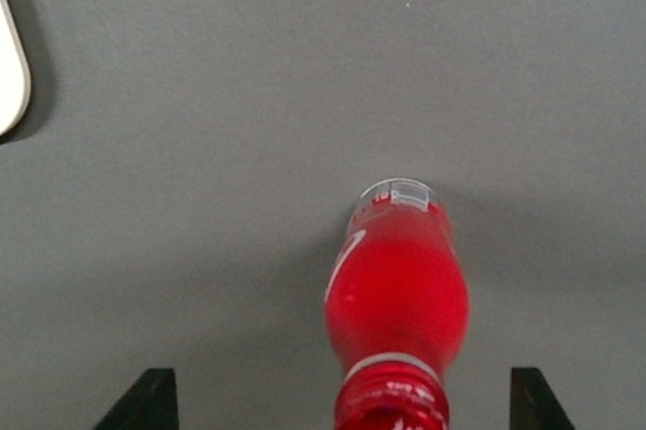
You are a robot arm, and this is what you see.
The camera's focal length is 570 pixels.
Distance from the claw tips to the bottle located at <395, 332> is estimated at 21 millimeters.
